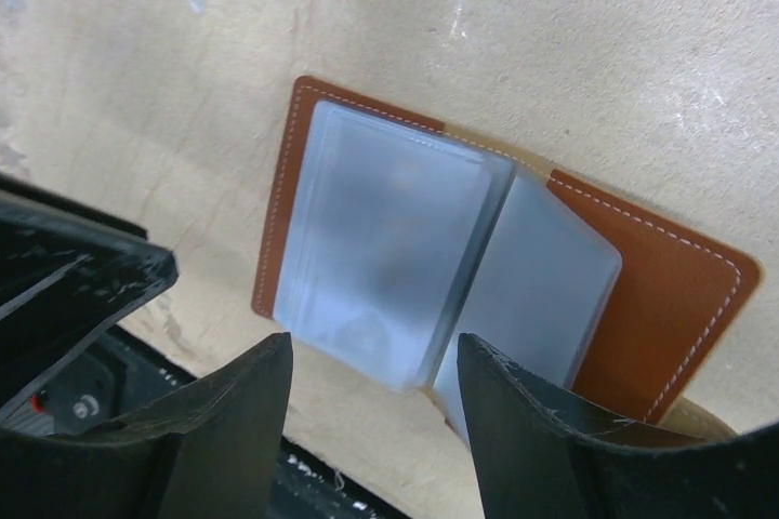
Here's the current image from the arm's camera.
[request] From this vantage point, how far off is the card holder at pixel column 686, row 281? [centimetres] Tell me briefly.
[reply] Around 14.6 centimeters.
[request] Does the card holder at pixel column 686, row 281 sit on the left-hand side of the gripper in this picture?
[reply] no
